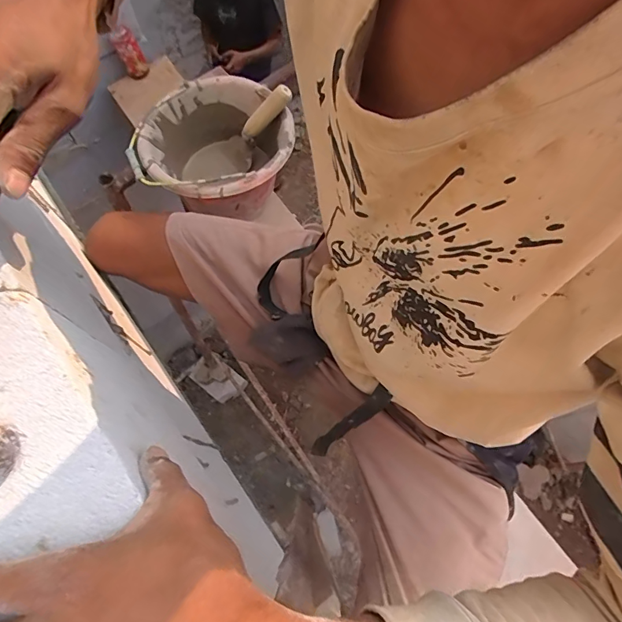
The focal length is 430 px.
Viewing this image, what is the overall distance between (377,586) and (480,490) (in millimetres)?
162

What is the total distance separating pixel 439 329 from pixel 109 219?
566 millimetres

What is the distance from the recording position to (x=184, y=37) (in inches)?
94.03

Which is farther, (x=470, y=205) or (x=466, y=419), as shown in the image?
(x=466, y=419)

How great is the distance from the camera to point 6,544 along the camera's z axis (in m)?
0.22

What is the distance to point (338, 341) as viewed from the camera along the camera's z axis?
0.46 metres

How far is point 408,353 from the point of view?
323 mm

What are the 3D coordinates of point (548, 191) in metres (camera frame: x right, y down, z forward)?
(0.099, -0.050, 0.181)

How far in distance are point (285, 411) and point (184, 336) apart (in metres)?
0.74

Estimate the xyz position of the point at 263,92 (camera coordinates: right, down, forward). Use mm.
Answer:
(-96, -438, 869)

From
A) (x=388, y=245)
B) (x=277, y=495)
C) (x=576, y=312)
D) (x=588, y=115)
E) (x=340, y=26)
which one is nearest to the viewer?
(x=588, y=115)

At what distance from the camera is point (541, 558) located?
29.07 inches

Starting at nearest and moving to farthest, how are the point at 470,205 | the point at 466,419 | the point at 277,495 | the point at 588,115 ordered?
1. the point at 588,115
2. the point at 470,205
3. the point at 466,419
4. the point at 277,495

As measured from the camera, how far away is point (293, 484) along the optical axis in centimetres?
246.2

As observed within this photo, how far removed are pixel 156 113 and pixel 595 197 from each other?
2.840ft

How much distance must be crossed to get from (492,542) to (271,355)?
0.33m

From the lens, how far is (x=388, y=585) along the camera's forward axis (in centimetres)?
47.2

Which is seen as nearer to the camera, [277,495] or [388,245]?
[388,245]

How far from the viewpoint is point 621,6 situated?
137mm

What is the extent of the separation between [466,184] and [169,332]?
7.475 ft

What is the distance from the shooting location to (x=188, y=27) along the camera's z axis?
2392mm

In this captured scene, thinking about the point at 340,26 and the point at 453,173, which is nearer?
the point at 453,173

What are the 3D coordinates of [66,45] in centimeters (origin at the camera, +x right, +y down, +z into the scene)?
(-14.0, -15.2, 24.9)
